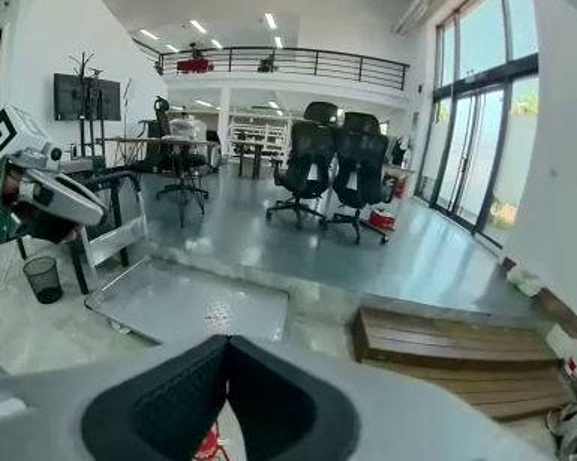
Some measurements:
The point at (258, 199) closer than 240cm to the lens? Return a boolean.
False

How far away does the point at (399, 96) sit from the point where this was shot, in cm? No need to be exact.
Close to 578cm.

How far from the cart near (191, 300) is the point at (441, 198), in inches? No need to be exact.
About 207in apart.

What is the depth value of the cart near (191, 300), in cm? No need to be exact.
Its depth is about 120cm.

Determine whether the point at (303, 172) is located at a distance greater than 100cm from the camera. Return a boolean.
True

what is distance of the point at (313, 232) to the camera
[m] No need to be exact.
2.26m, roughly.

